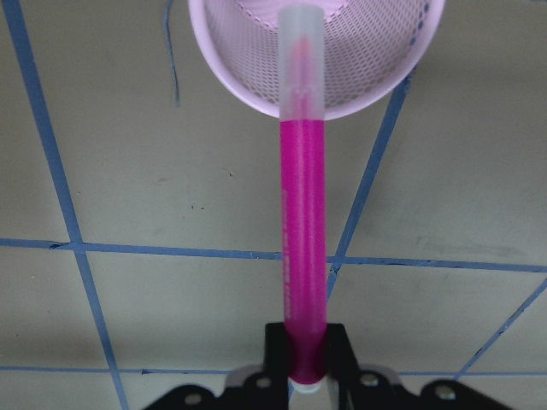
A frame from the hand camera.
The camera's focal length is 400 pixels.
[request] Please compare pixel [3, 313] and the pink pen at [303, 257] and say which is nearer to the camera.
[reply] the pink pen at [303, 257]
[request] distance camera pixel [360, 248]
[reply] 37.7 centimetres
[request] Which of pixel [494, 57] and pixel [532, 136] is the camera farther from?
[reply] pixel [532, 136]
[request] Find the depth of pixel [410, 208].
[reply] 34.5 centimetres
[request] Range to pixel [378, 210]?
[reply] 34.5 centimetres
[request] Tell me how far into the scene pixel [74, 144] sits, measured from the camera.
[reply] 28.5 centimetres
